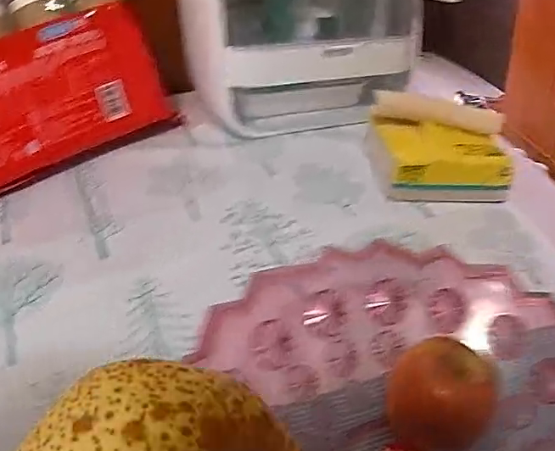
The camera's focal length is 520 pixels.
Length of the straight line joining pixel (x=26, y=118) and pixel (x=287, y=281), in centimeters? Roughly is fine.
35 cm
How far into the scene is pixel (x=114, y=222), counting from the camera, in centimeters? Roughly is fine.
47 cm
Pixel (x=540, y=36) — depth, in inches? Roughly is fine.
73 in
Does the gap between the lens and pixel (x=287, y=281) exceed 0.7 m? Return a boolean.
false
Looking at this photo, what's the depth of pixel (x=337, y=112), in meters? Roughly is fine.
0.62 m
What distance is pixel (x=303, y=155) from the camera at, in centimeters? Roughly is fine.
57 cm
